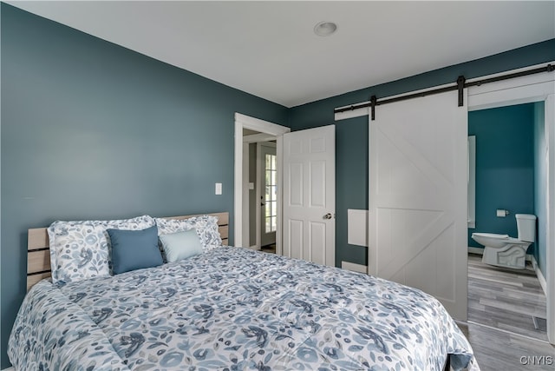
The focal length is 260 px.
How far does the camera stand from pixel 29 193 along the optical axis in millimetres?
1841

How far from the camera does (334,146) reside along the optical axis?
3.42 meters

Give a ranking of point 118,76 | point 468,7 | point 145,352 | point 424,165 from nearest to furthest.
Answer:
point 145,352 → point 468,7 → point 118,76 → point 424,165

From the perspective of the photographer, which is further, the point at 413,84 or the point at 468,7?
the point at 413,84

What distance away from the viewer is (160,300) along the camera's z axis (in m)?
1.40

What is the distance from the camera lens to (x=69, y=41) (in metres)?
2.04

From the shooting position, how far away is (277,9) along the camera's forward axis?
1.82 metres

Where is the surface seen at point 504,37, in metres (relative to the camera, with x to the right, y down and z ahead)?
(1.92, -1.25, 2.19)

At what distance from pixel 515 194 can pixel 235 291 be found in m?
5.35

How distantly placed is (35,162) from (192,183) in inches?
50.8

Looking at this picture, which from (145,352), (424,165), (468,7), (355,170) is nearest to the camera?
(145,352)

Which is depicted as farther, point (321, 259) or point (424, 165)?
point (321, 259)

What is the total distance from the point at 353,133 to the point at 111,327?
3168 mm

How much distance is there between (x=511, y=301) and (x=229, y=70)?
4.11 m

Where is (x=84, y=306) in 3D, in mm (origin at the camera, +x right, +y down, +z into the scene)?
(-1000, 625, 1342)

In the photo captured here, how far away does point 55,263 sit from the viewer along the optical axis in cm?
175

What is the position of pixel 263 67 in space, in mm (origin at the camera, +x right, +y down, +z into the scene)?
(-151, -1246, 2734)

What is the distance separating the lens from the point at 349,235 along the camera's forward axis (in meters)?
3.44

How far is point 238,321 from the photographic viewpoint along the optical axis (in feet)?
3.85

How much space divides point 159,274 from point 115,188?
3.14 feet

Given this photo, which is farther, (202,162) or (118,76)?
(202,162)

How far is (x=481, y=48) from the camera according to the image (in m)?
2.35

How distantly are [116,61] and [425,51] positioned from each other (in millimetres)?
2800
